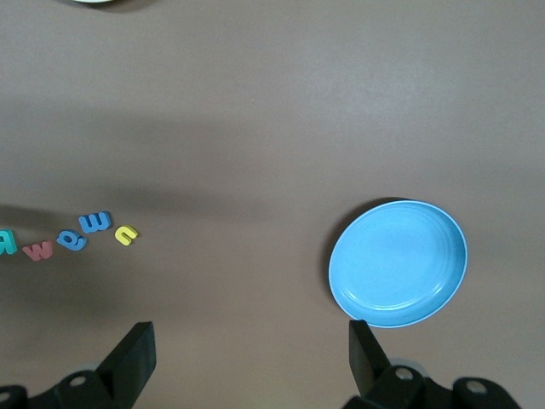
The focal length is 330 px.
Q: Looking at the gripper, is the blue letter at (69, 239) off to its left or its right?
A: left
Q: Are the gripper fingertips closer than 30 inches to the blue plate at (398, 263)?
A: yes
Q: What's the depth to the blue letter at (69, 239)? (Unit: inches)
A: 17.6 inches
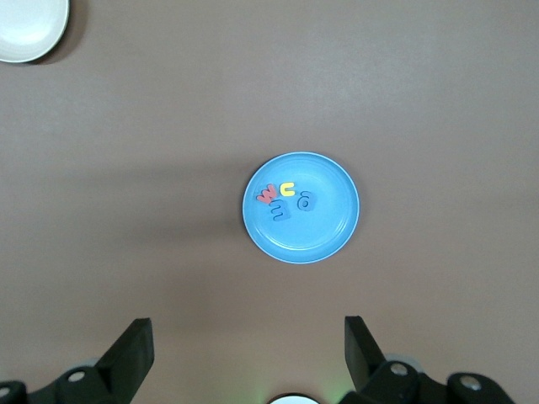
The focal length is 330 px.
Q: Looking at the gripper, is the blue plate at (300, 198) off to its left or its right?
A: right
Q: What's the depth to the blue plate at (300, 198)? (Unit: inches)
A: 22.3 inches
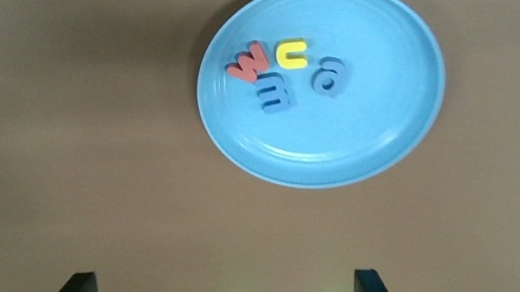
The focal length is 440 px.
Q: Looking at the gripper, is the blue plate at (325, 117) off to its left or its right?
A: right
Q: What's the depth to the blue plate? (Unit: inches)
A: 15.1 inches
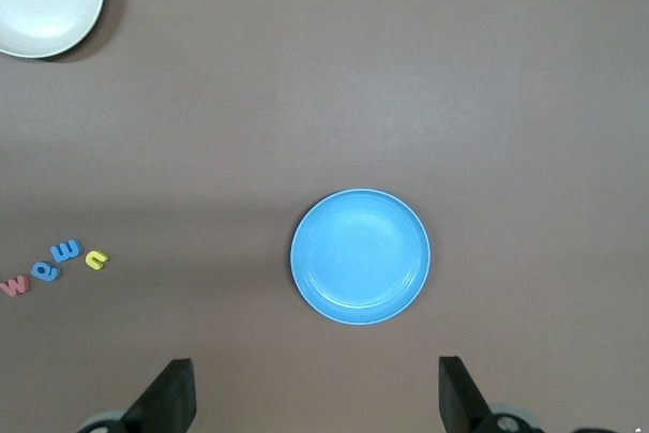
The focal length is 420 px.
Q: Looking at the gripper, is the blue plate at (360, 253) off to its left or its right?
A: right
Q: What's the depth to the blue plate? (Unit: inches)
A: 23.7 inches
